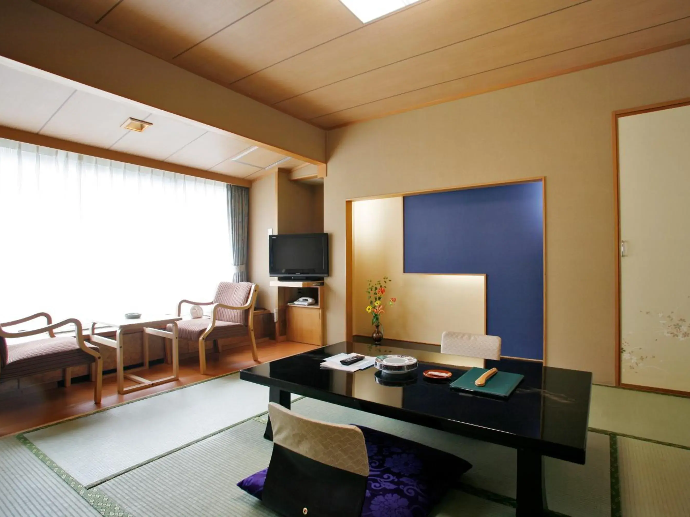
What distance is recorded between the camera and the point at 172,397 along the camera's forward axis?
316 centimetres

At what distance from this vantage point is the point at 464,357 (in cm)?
236

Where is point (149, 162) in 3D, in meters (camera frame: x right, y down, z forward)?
(-2.28, -1.12, 4.55)

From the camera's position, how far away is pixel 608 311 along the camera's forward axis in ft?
10.2

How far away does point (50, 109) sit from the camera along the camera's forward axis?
331 centimetres

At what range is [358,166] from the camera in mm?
4599

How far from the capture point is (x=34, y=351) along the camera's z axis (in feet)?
9.36

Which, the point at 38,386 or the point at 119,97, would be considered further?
the point at 38,386

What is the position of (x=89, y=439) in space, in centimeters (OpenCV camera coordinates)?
(-158, 112, 242)

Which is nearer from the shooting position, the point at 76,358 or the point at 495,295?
the point at 76,358

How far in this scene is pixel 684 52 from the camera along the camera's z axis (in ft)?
9.23

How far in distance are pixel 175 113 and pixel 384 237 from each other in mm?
2995

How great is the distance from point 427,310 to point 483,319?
806 mm

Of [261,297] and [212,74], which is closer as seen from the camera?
[212,74]

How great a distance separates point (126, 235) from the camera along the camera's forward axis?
4.39m

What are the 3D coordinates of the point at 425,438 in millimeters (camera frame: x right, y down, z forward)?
(504, 1113, 2332)

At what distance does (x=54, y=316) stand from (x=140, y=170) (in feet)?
5.94

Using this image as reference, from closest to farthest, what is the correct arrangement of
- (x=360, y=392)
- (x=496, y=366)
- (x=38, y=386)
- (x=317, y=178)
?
(x=360, y=392), (x=496, y=366), (x=38, y=386), (x=317, y=178)

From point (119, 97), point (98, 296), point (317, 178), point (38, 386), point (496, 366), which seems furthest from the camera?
point (317, 178)

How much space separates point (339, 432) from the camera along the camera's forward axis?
49.3 inches

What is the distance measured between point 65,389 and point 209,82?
118 inches

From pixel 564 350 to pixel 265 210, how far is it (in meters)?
4.06

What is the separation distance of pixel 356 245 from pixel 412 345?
65.1 inches
